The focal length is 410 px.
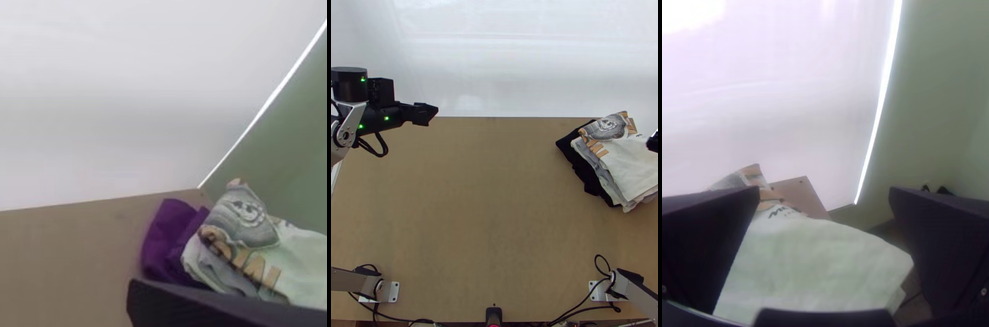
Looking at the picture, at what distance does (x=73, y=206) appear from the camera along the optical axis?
2.201 feet

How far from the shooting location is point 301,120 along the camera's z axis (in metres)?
1.47

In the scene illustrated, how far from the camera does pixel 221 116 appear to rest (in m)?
1.06

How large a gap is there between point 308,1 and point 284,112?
45.0cm

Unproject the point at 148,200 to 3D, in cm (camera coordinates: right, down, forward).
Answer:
(-2.9, 7.3, 81.5)

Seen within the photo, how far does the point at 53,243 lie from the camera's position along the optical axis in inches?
23.15

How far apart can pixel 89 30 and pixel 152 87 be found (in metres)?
0.22

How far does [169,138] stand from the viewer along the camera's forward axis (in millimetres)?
975

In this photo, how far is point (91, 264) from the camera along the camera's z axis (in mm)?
605

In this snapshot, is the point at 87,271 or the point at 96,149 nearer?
the point at 87,271

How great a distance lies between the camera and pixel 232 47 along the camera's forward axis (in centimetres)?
86.4

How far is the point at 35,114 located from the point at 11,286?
0.958ft

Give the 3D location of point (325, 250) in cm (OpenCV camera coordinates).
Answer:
(31.1, 14.7, 70.8)

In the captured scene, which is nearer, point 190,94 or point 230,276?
point 230,276

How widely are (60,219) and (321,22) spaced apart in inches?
34.84

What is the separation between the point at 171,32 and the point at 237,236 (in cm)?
36.2

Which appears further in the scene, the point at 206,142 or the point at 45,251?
the point at 206,142

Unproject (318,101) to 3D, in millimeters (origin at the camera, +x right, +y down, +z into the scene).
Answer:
(586, -222, 1425)

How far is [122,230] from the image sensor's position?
27.78 inches

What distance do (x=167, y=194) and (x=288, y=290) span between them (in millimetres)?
337

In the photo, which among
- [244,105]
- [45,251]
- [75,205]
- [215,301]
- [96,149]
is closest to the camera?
[215,301]

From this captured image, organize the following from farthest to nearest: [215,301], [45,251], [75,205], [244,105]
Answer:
[244,105], [75,205], [45,251], [215,301]

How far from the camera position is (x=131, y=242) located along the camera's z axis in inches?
27.45
